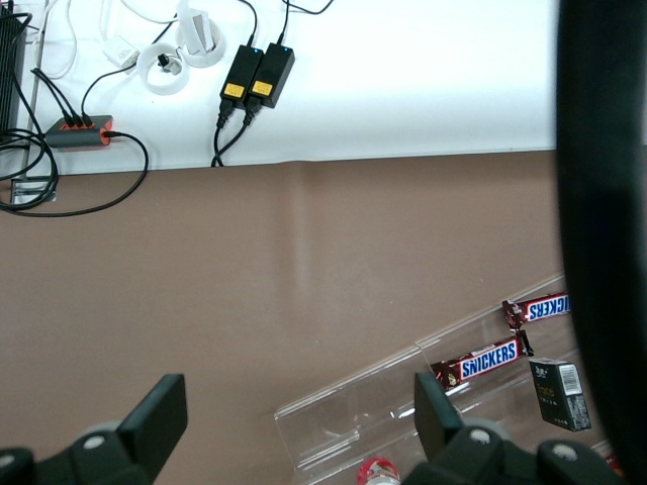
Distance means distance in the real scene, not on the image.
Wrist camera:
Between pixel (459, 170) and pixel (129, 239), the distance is 535 millimeters.
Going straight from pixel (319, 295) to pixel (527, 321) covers 286 millimeters.
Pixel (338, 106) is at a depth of 674 millimeters.
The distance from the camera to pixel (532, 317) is 543 millimeters.
